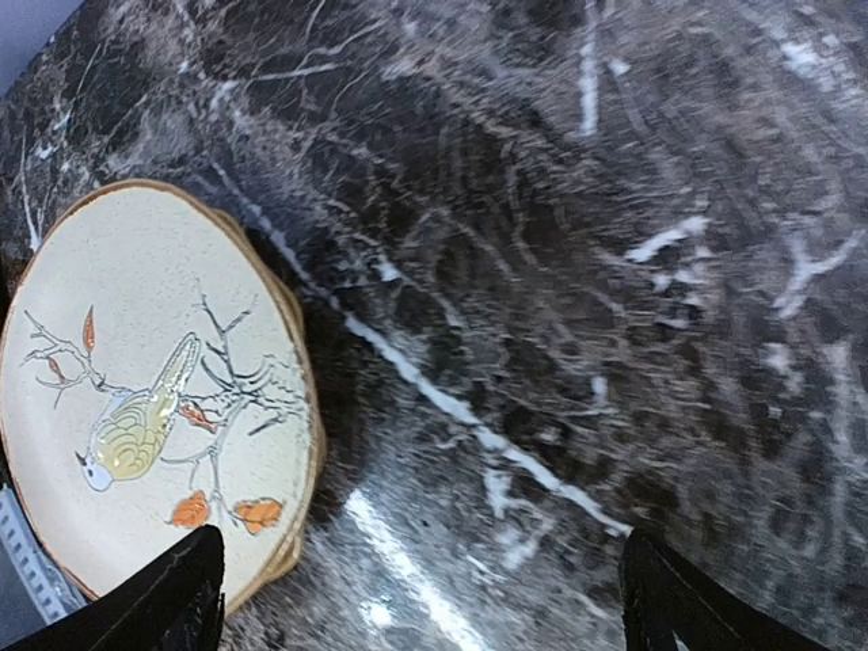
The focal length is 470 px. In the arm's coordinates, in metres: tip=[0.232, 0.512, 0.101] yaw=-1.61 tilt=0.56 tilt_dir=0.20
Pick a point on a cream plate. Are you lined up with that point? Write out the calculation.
Cream plate: at (151, 408)
Spot straight below the gripper: (454, 479)
Gap right in the picture ≈ -0.126 m
Gap up in the picture ≈ 0.024 m
Picture right, in the arm's axes = (cos(yaw), sin(yaw)) = (cos(-1.61), sin(-1.61)) = (-0.039, -0.999)
Picture up, in the arm's axes = (-sin(yaw), cos(yaw)) = (0.999, -0.039)
Move = gap right × picture right + gap up × picture up = -0.126 × (-0.039, -0.999) + 0.024 × (0.999, -0.039) = (0.029, 0.125) m
New position = tip + move = (0.232, 0.512) + (0.029, 0.125) = (0.261, 0.637) m
Distance to move = √(0.029² + 0.125²) = 0.128 m
Lined up (within 0.02 m)? 0.128 ≥ 0.02, so no
